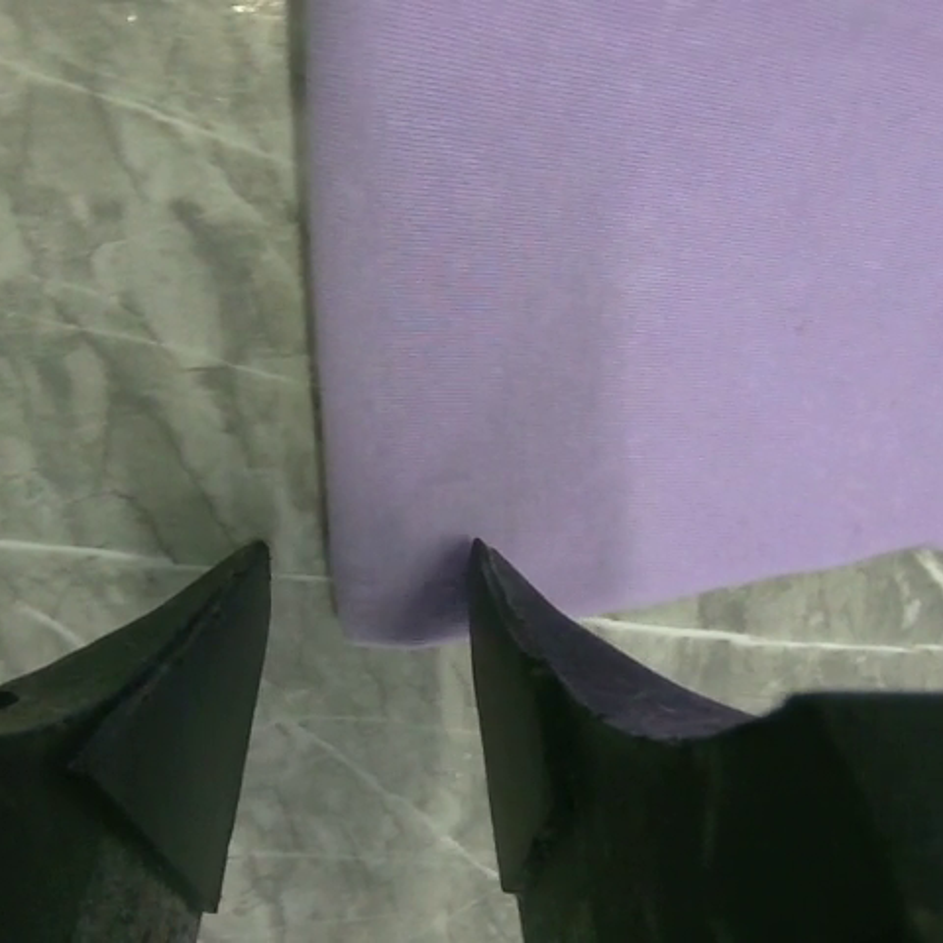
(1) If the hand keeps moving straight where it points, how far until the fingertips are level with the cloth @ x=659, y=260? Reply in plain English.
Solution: Along the gripper's pointing direction, the cloth @ x=659, y=260 lies ahead of the fingertips by 2 inches.
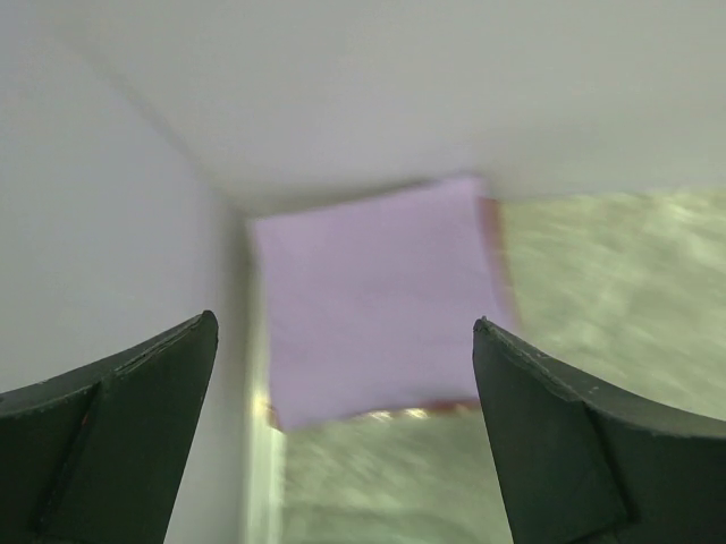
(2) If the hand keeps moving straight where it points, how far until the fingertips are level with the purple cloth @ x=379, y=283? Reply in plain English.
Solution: Along the gripper's pointing direction, the purple cloth @ x=379, y=283 lies ahead of the fingertips by 8 inches.
